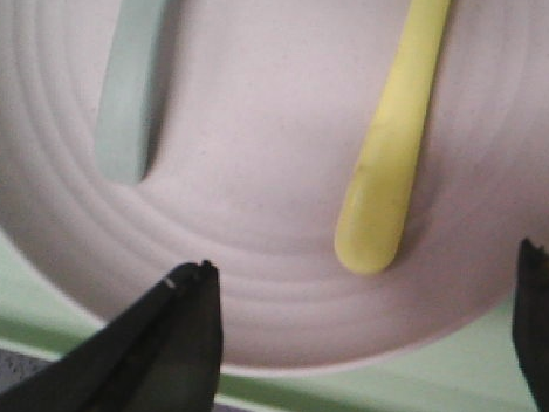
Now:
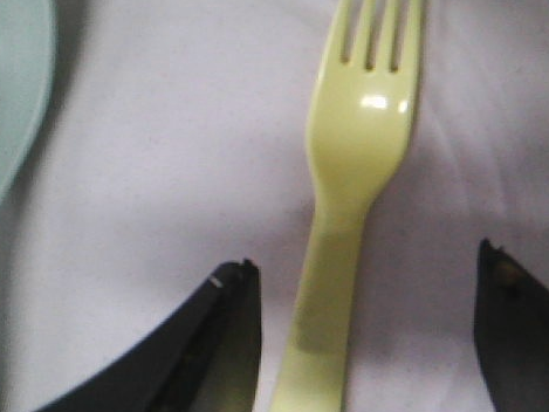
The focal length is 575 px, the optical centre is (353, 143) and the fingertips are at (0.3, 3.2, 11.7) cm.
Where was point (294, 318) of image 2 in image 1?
[397, 52]
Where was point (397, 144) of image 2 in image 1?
out of view
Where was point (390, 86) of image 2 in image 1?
out of view
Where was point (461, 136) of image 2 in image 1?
out of view
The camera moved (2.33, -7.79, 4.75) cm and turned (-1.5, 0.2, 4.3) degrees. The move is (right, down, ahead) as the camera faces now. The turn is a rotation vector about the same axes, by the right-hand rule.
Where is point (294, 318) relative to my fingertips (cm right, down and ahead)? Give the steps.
Match in image 1: (397, 52)
Lens distortion: small
Corrected for the turn = (397, 52) rotated by (1.5, -0.2, -4.3) degrees = (388, 34)
Parallax in y = 34 - 318 = -284 px
Pixels from centre = 34 - 143 = -109 px
Depth = (focal length * move down - pixels from centre * move ahead) / parallax = (575 * (-7.79) - (-109) * 4.75) / (-284) = (-4479.25 - (-517.75)) / (-284) = -3961.5 / (-284) = 13.9 cm
Right of the camera = (x - centre x) * depth / focal length = (294 - 353) * 13.9 / 575 = -1.4 cm
Down from the camera = (y - centre y) * depth / focal length = (318 - 143) * 13.9 / 575 = 4.2 cm
Offset = (right, down, depth) - fingertips = (-1.4, 4.2, 13.9) - (0.3, 3.2, 11.7) = (-1.7, 1.0, 2.2) cm
Would closing now pinch that exact spot? no
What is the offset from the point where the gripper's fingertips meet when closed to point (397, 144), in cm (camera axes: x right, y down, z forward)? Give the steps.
Match in image 1: out of view, so can't triangulate
Depth ~ 14.1 cm
Right of the camera = (x - centre x) * depth / focal length = (397 - 353) * 14.1 / 575 = 1.1 cm
Down from the camera = (y - centre y) * depth / focal length = (144 - 143) * 14.1 / 575 = 0.0 cm
Offset = (right, down, depth) - fingertips = (1.1, 0.0, 14.1) - (0.3, 3.2, 11.7) = (0.8, -3.2, 2.4) cm
Would closing now pinch that exact spot? no
